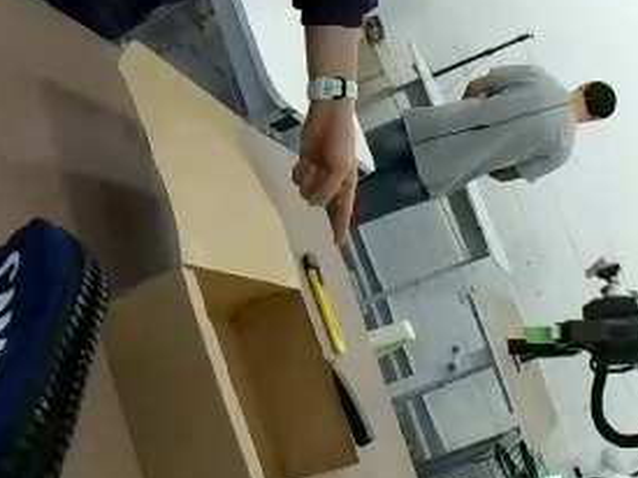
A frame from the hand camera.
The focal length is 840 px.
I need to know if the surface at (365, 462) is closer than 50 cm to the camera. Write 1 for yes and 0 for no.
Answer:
0
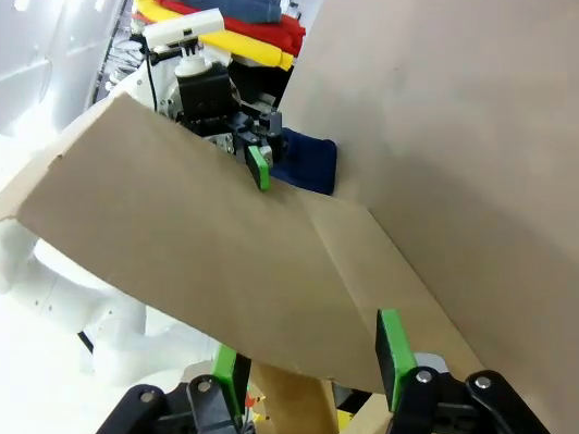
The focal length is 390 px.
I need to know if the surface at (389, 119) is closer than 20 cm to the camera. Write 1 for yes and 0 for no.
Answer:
0
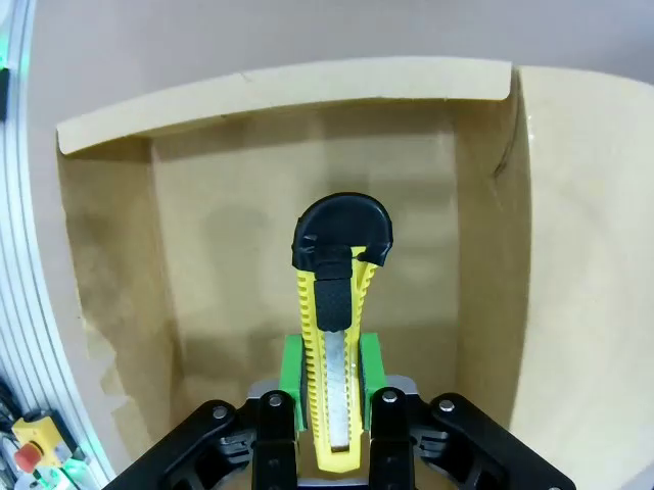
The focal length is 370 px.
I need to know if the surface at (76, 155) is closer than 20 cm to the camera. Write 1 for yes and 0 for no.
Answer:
1
